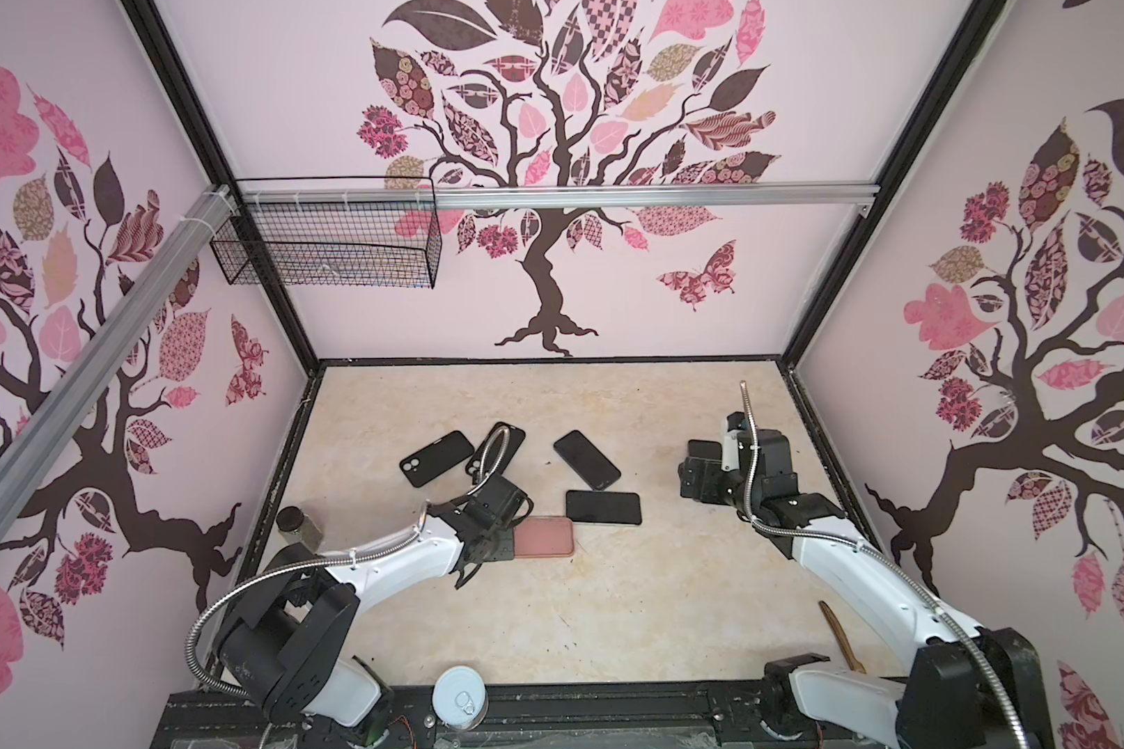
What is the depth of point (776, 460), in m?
0.658
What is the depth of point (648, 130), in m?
0.873
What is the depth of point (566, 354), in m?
1.269
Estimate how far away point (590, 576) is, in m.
0.901
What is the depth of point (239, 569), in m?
0.951
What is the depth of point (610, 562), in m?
0.916
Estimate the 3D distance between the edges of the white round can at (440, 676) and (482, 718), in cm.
8.2
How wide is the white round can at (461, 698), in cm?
7.8
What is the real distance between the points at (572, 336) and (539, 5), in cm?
65.8
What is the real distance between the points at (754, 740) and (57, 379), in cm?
103.3
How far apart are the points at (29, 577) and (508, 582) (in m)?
0.626
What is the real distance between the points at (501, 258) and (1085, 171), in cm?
87.3
